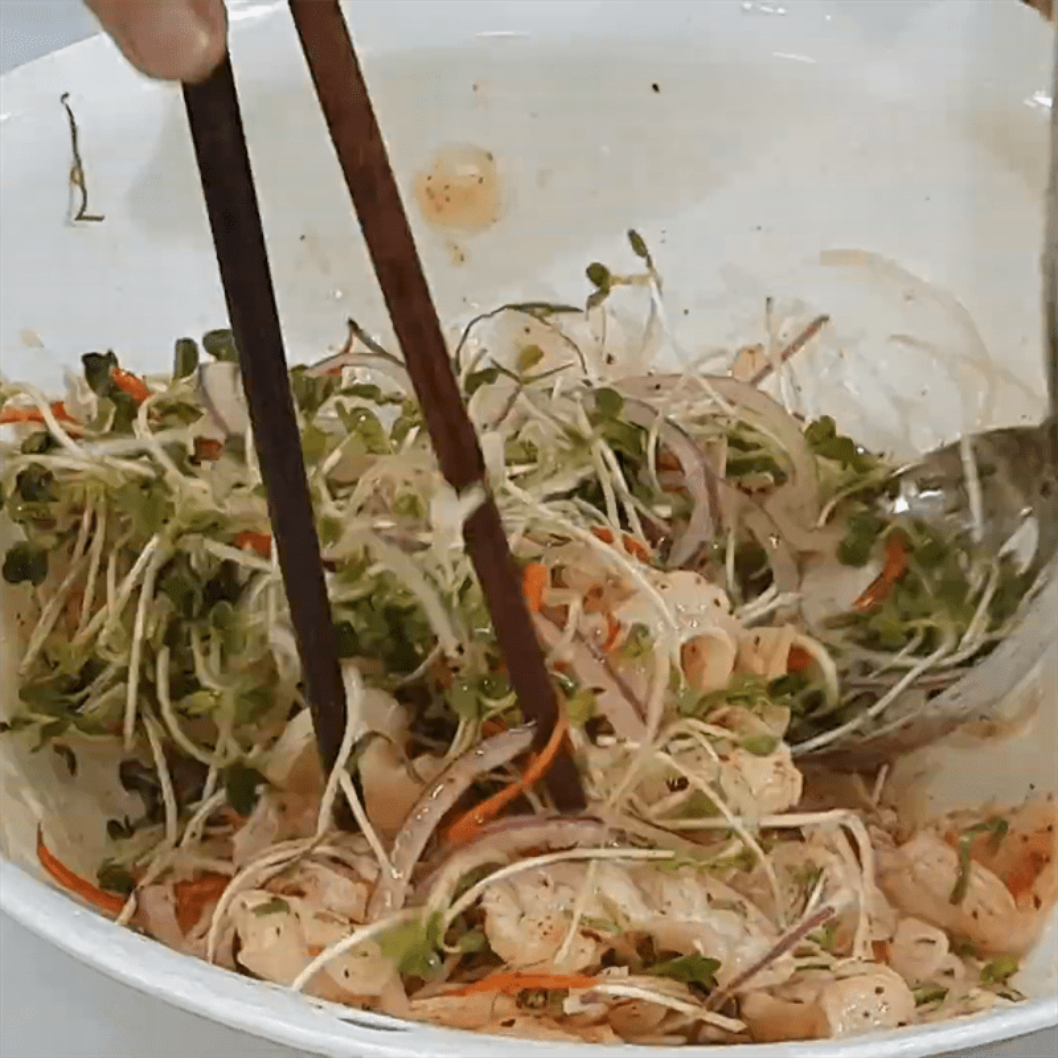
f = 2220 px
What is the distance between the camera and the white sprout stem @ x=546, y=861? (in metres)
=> 0.399
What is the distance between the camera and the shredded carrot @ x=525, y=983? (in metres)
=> 0.387
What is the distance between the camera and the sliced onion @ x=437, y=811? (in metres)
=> 0.404
